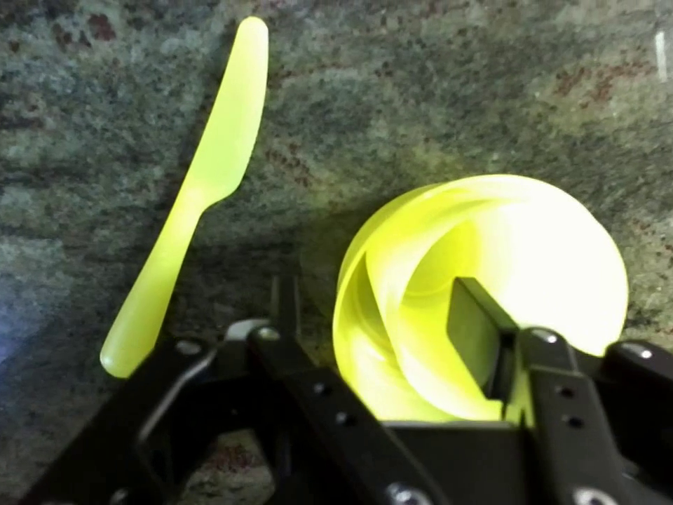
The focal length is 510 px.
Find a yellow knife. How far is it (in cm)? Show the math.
Pixel: (219, 163)
Edges: (123, 377), (267, 38)
Apparent size = √((267 - 123)² + (377 - 38)²) = 368 px
Physical size ≈ 17.0 cm
Distance = focal length · physical size / apparent size = 510 · 17.0 / 368 = 23.6 cm
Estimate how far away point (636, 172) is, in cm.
24.9
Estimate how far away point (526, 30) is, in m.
0.22
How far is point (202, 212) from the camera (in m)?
0.23
